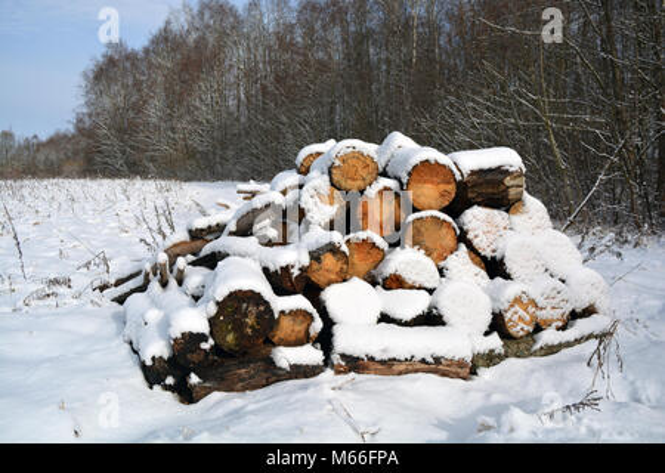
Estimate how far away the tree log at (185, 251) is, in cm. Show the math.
Edge pixels: (168, 259), (208, 240)
Actual size ≈ 36.1 cm
Size in pixels = sqrt((208 - 168)^2 + (259 - 240)^2) = 44 px
Focal length ≈ 440 px
Distance from the camera = focal length * actual size / size in pixels = 440 * 36.1 / 44 = 361.0 cm
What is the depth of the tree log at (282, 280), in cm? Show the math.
Edge pixels: (268, 280), (306, 278)
Actual size ≈ 24.2 cm
Size in pixels = sqrt((306 - 268)^2 + (280 - 278)^2) = 38 px
Distance from the camera = focal length * actual size / size in pixels = 440 * 24.2 / 38 = 280.2 cm
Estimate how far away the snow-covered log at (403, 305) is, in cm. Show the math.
Edge pixels: (378, 294), (430, 297)
Actual size ≈ 35.6 cm
Size in pixels = sqrt((430 - 378)^2 + (297 - 294)^2) = 52 px
Distance from the camera = focal length * actual size / size in pixels = 440 * 35.6 / 52 = 301.2 cm
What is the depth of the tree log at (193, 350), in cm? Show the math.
Edge pixels: (171, 346), (210, 346)
Actual size ≈ 21.8 cm
Size in pixels = 210 - 171 = 39 px
Distance from the camera = focal length * actual size / size in pixels = 440 * 21.8 / 39 = 245.9 cm
